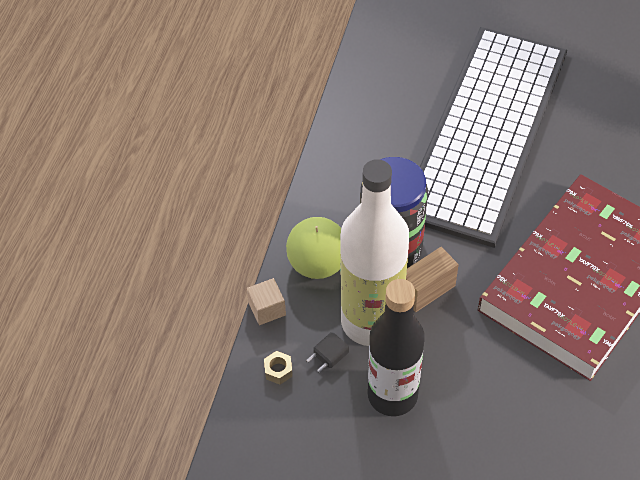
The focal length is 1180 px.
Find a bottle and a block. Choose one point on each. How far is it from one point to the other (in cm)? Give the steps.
Bottle: at (371, 253), depth: about 128.1 cm
Block: at (266, 301), depth: about 143.8 cm
Difference in the image plane: about 13.5 cm
Depth difference = 143.8 - 128.1 = 15.7 cm
Straight-line distance = sqrt(difference in the image plane^2 + depth difference^2) = sqrt(13.5^2 + 15.7^2) = 20.7 cm
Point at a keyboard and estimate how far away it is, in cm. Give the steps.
Pixel: (488, 134)
Opposite edges: (441, 117), (529, 150)
Size in the image = sqrt((529 - 441)^2 + (150 - 117)^2) = 94 px
Actual size: about 12.9 cm
Depth = focal length * actual size / size in the image = 1180 * 12.9 / 94 = 161.9 cm
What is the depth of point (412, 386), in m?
1.340
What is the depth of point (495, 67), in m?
1.670
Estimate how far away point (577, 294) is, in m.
1.439
